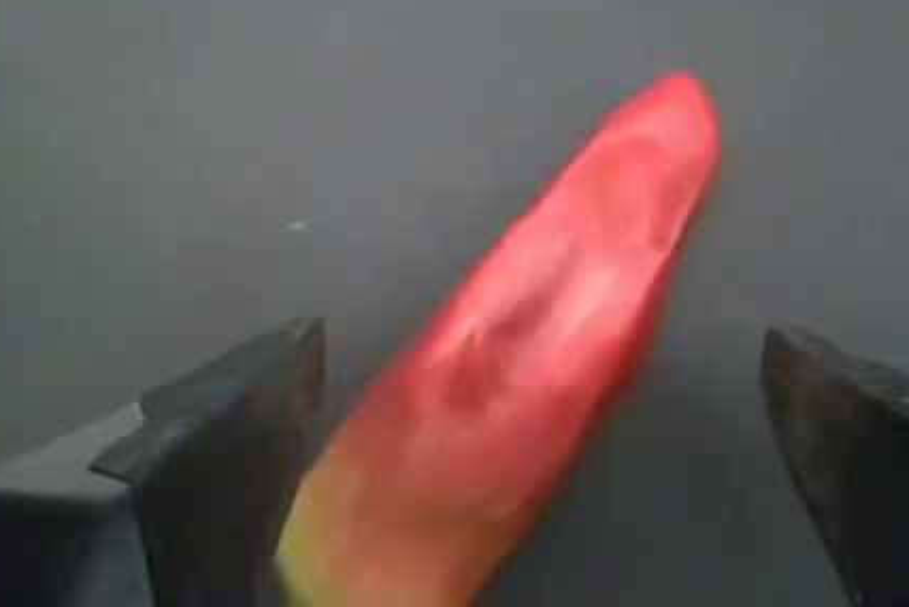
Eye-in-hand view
The remaining forward travel before the fingers are even with the red chili at pixel x=535, y=341 is 0.009 m.
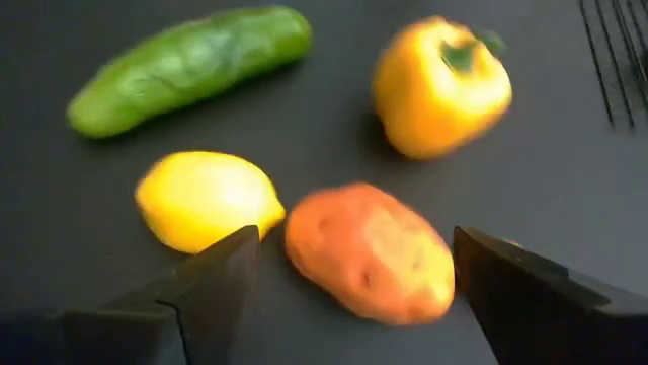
The remaining forward travel before the fingers are even with the yellow lemon at pixel x=208, y=199 is 0.042 m.
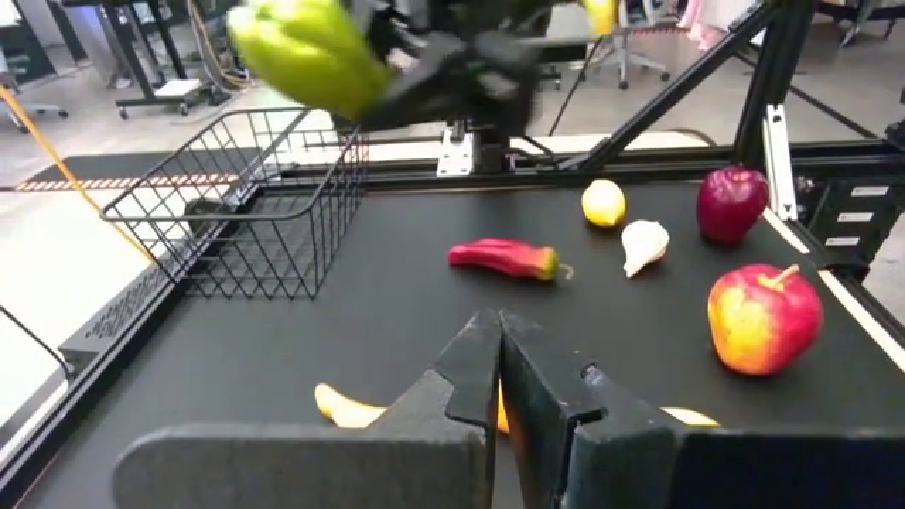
The remaining forward travel before the fingers are even with the red chili at pixel x=504, y=258 is 0.373 m.
